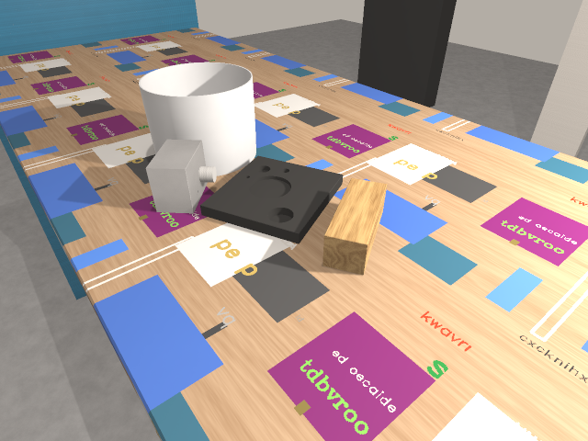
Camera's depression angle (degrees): 36
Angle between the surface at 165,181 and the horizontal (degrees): 90
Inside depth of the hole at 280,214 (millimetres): 10
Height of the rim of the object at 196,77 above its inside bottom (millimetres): 108
